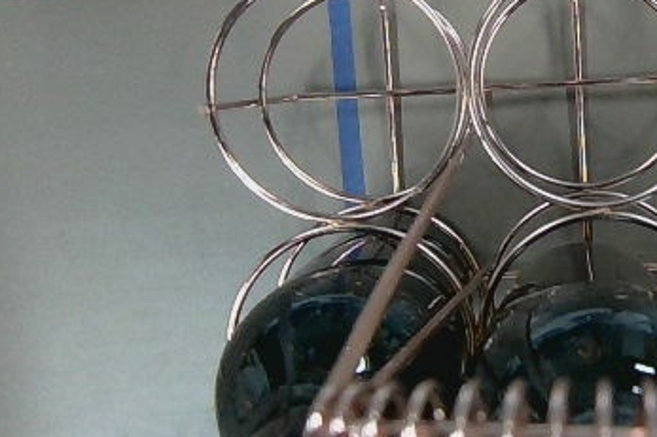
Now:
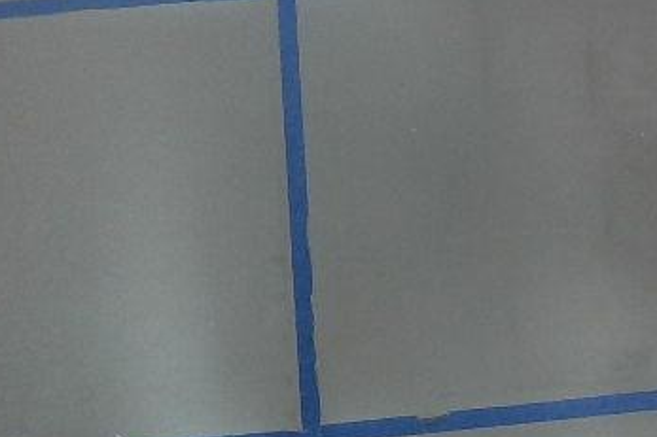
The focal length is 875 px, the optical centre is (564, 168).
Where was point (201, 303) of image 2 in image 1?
out of view
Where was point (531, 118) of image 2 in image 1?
[100, 164]
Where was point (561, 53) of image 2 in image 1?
[134, 90]
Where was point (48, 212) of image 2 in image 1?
out of view
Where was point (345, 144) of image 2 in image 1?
out of view
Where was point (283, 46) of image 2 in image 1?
out of view
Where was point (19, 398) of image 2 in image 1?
out of view
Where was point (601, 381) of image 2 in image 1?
out of view
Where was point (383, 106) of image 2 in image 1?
out of view
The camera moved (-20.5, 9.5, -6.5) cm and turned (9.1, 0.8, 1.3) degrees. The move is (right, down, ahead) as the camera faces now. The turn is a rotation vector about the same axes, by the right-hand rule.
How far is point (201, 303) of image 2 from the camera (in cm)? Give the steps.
In image 1: out of view, so can't triangulate
Depth ≈ 45.4 cm
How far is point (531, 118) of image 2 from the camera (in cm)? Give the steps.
In image 1: (100, 164)
Lens distortion: small
With the camera's turn undone = (100, 164) rotated by (-9.1, -0.8, -1.3) degrees = (80, 316)
Shift in x = 80 − 531 = -451 px
Pixels from centre = 80 − 564 = -484 px
Depth = (focal length × move right − pixels from centre × move ahead) / shift = (875 × (-20.5) − (-484) × (-6.5)) / (-451) = (-17937.5 − 3146) / (-451) = -21083.5 / (-451) = 46.7 cm
